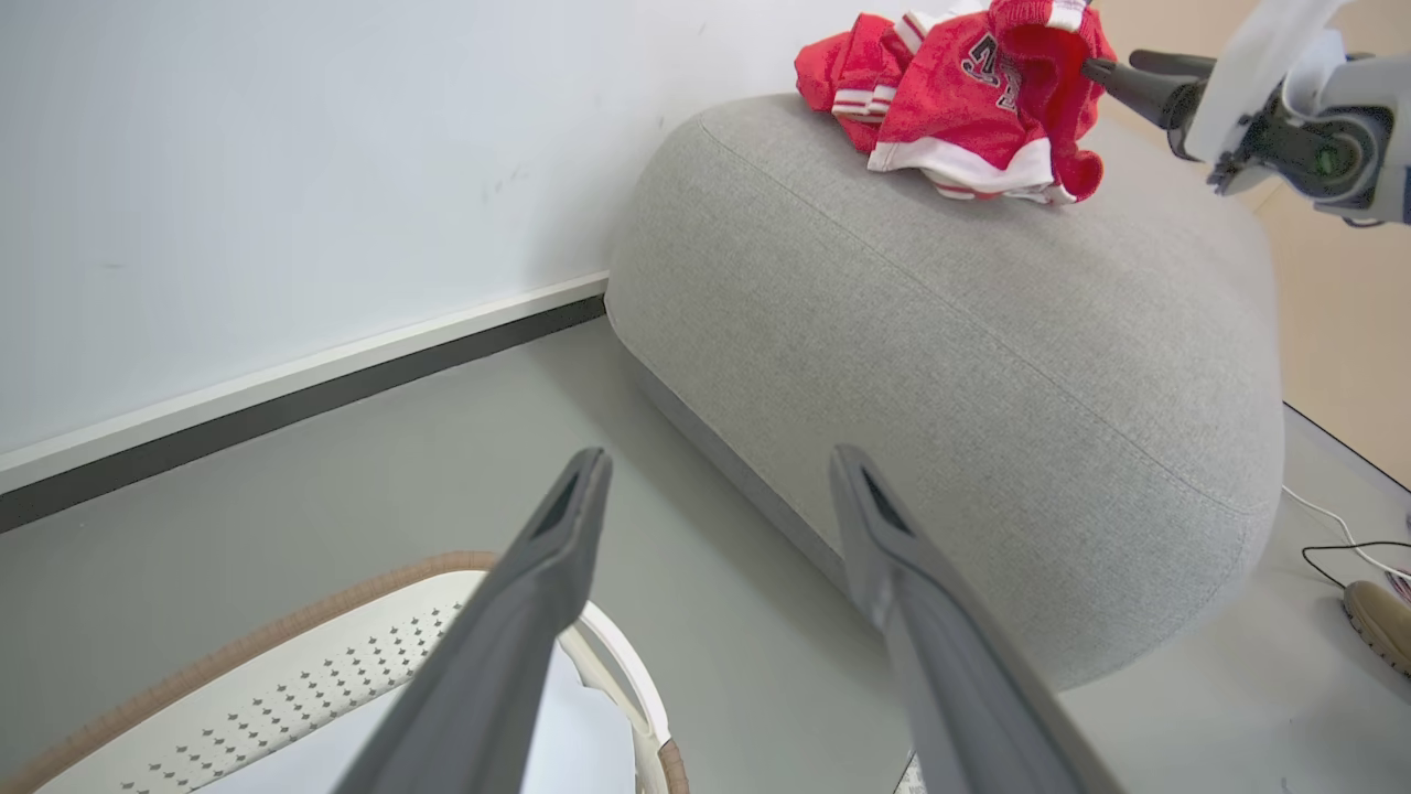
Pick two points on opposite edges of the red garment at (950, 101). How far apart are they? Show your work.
Real span ≈ 20.2 cm
Opposite edges: (808, 101), (1095, 101)
Span in the image = 1095 − 808 = 287 px
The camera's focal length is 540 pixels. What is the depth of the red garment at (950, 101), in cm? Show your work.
Distance from the camera = focal length × real span ÷ span in the image = 540 × 20.2 ÷ 287 = 38.0 cm
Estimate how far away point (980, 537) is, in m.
0.37
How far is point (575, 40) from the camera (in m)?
0.46
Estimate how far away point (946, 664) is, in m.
0.06
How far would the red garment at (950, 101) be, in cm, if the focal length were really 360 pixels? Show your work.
Distance from the camera = focal length × real span ÷ span in the image = 360 × 20.2 ÷ 287 = 25.3 cm
